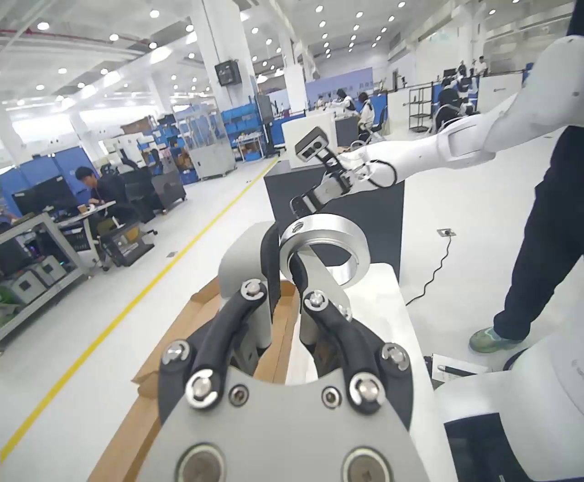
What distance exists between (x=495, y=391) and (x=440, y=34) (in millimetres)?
8919

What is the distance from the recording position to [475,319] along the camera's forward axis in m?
1.196

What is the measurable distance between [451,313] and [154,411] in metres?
1.513

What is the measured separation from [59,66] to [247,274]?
9.036m

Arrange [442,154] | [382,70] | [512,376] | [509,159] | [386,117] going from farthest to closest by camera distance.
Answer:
[382,70], [386,117], [509,159], [442,154], [512,376]

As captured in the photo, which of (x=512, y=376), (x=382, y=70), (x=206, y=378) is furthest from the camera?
(x=382, y=70)

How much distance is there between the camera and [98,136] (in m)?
6.046

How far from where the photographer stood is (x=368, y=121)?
462.9 centimetres

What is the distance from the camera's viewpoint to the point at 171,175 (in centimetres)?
441.8

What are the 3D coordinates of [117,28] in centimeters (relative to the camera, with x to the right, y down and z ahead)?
(-416.1, -536.5, 482.4)

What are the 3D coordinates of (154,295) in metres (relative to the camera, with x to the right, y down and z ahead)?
(-1.246, 0.487, 2.058)

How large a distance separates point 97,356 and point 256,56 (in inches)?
323.56

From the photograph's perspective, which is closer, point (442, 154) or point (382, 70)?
point (442, 154)

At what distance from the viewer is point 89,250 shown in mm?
2864

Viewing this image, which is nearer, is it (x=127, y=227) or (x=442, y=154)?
(x=442, y=154)

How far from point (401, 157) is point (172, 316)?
1919 millimetres

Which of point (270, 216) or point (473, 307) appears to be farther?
point (270, 216)

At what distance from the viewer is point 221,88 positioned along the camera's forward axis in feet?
18.689

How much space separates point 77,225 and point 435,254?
3926mm

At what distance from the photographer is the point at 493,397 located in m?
0.592

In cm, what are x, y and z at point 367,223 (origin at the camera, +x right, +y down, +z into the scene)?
(47.1, -11.9, 124.2)

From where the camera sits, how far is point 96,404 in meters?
1.232

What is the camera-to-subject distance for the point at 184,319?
2.507ft
